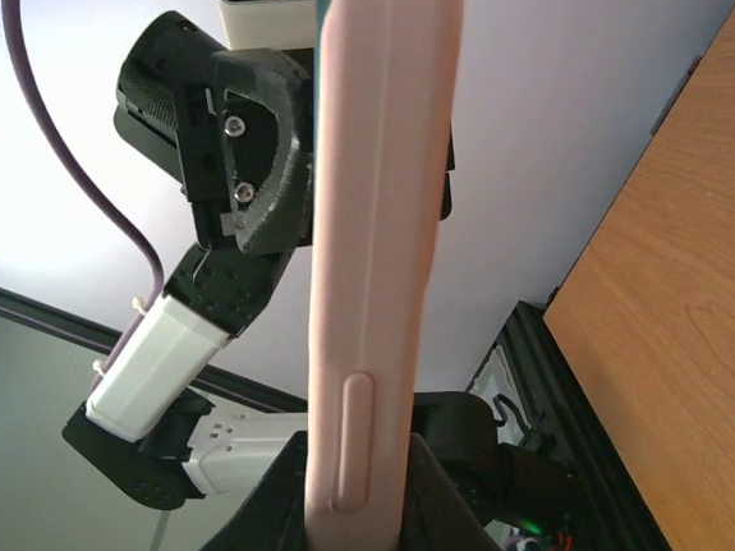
Let me know the depth of the spot at pixel (239, 51). Roughly is fine. Write numbers in words.
Answer: One hundred fifty-five millimetres.
Is the spot at pixel (40, 175) at less than 400 millimetres from the camera? True or false?
Answer: False.
How far away from the viewer does the spot at pixel (376, 347) sit? Roughly is fine. Write numbers in words.
Answer: Fifty-eight millimetres.
Estimate the real-world distance between the spot at pixel (137, 46) and the spot at pixel (376, 347). Roughly is fine. Write numbers in words.
Answer: Two hundred thirty-seven millimetres.
Camera-to-spot at pixel (41, 146) range? Roughly is fine. Write numbers in words.
Answer: Six hundred thirty-one millimetres.
Is the spot at pixel (211, 278) less than 440 millimetres from the camera? True or false?
Answer: True.
